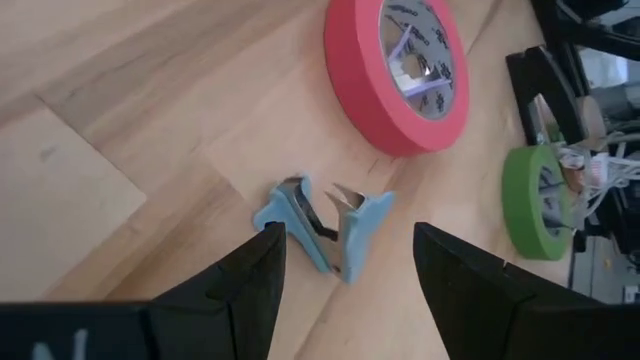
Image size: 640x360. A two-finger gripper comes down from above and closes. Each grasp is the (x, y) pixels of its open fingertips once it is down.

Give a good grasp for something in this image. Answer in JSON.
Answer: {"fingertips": [[299, 283], [341, 169]]}

